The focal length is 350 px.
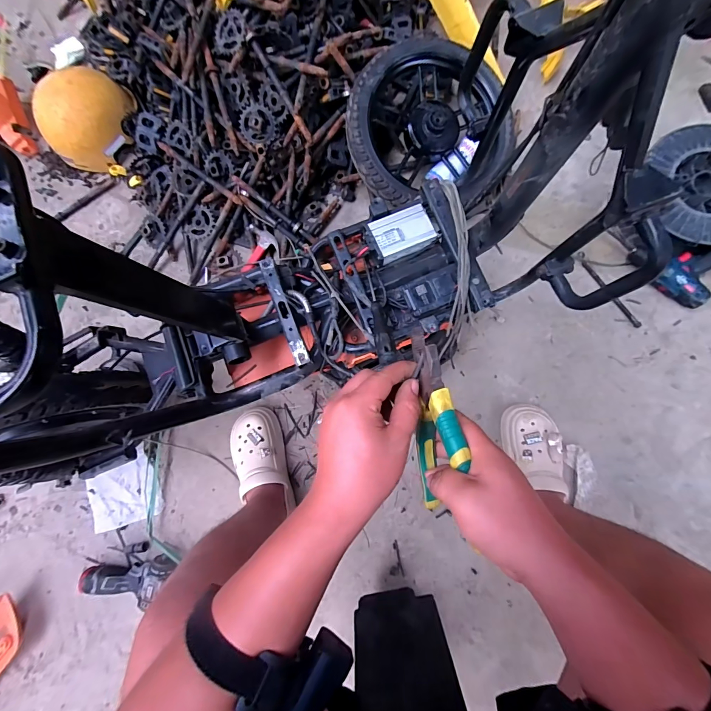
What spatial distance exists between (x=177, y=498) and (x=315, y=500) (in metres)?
0.714

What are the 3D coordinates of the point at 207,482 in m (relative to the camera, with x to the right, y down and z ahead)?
(-0.351, 0.301, 0.829)

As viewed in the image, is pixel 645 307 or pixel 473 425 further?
pixel 645 307

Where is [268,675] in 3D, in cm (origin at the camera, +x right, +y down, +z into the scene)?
(-5.8, 21.2, 23.1)

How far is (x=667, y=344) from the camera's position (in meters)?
0.810

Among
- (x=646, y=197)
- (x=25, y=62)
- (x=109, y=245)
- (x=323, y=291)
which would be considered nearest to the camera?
(x=646, y=197)

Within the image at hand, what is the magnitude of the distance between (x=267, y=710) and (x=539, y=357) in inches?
31.50

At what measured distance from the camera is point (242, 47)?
0.779 m

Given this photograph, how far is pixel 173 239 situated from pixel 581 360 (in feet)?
3.482

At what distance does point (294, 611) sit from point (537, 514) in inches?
7.28

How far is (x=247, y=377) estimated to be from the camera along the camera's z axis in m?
0.630

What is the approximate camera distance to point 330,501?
264 mm

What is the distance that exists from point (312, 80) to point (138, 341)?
0.705 meters

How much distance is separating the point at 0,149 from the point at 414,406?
375 millimetres

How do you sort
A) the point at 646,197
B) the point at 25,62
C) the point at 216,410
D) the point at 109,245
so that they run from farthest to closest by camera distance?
the point at 25,62
the point at 109,245
the point at 216,410
the point at 646,197

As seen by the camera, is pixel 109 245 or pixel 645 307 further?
pixel 109 245

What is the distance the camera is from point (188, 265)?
3.051ft

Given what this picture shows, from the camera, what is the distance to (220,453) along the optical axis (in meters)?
0.840

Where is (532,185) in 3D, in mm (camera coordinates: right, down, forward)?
(214, -206, 423)

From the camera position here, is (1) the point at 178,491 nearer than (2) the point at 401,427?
No

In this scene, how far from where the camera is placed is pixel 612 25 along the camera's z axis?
268 mm

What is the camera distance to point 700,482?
0.778m

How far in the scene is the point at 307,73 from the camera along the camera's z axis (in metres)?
0.779
